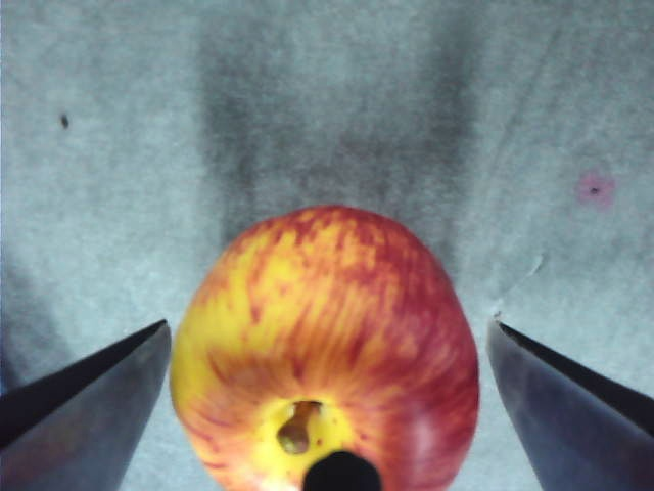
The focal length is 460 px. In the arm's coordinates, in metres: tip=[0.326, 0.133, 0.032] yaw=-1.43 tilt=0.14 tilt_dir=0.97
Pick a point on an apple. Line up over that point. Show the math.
Apple: pixel (323, 340)
Going straight down, the gripper lands at: (334, 333)
Gap right in the image ≈ 0.002 m
Gap up in the image ≈ 0.021 m
Image right, in the arm's axes = (cos(yaw), sin(yaw)) = (cos(-1.43), sin(-1.43)) = (0.140, -0.990)
Image up, in the arm's axes = (-sin(yaw), cos(yaw)) = (0.990, 0.140)
Move = gap right * image right + gap up * image up = 0.002 * (0.140, -0.990) + 0.021 * (0.990, 0.140) = (0.021, 0.001) m
New position = tip + move = (0.326, 0.133) + (0.021, 0.001) = (0.347, 0.134) m
Length of the move = sqrt(0.021^2 + 0.001^2) = 0.021 m
Lined up to begin with (within 0.02 m)? 0.021 >= 0.02, so no
